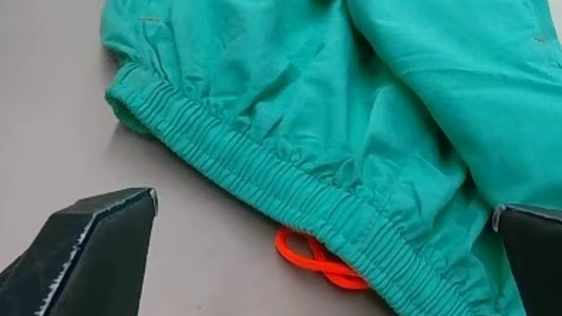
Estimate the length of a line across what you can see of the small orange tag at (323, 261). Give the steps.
Real size ≈ 4.1 cm
Edges: (275, 237), (367, 283)
Size in pixels = √((367 - 275)² + (283 - 237)²) = 103 px
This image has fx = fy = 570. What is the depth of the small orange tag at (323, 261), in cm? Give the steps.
Distance from the camera = focal length × real size / size in pixels = 570 × 4.1 / 103 = 22.7 cm
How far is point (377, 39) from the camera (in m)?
0.263
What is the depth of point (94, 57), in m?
0.256
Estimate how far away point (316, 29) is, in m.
0.291
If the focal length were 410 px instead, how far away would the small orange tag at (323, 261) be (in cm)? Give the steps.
Distance from the camera = focal length × real size / size in pixels = 410 × 4.1 / 103 = 16.3 cm
